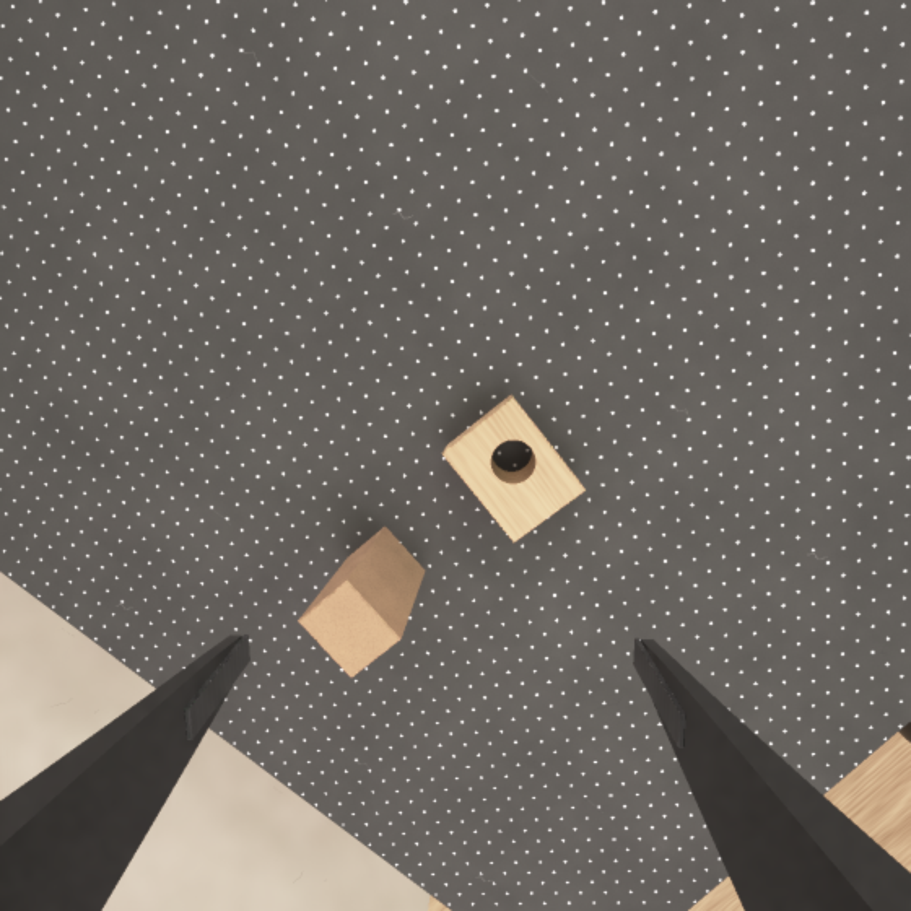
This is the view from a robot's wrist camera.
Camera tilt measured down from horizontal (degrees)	79
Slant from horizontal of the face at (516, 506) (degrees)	0
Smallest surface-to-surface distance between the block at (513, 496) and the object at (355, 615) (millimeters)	61
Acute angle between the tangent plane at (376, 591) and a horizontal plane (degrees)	90
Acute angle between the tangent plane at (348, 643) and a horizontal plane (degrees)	0
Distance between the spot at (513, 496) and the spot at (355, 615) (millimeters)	100
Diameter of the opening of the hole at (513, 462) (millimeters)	24
